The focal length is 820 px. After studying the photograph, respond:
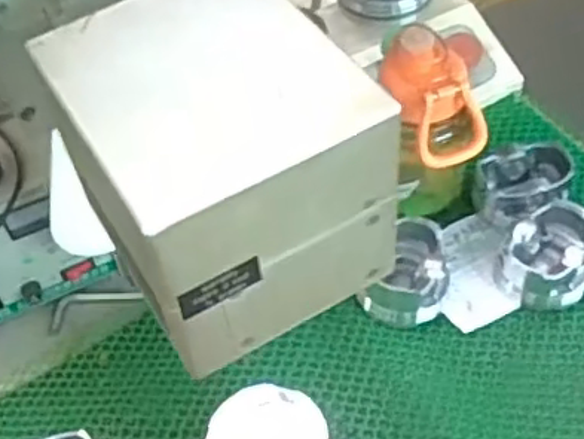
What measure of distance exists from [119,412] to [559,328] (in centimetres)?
36.2

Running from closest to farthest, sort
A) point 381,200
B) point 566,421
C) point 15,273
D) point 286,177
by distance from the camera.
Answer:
1. point 286,177
2. point 381,200
3. point 566,421
4. point 15,273

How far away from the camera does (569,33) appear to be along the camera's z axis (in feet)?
7.33

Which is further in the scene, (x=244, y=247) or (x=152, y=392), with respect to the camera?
(x=152, y=392)

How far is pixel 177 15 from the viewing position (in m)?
0.32

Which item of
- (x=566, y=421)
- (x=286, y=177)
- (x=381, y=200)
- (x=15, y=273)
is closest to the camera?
(x=286, y=177)

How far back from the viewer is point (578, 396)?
2.087ft

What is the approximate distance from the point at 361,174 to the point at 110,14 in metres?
0.12

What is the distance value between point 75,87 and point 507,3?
2.15 m

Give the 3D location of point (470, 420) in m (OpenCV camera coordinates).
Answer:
(0.135, 0.152, 0.623)

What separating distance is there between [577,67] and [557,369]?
1.76 m

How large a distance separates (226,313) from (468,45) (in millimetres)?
614

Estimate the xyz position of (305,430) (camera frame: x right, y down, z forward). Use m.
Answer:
(0.009, 0.141, 0.549)

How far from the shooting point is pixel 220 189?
10.24 inches

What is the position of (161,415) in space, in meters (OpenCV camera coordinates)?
(-0.102, 0.154, 0.638)

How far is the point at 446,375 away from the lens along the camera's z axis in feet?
2.13

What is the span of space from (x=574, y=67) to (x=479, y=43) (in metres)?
1.53

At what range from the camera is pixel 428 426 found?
61.8 cm

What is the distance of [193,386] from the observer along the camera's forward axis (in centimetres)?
65.5

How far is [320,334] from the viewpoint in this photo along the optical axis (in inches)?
26.54

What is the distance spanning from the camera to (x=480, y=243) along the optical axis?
73.3 centimetres

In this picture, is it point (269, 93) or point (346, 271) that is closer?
point (269, 93)

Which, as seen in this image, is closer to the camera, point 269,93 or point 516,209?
point 269,93
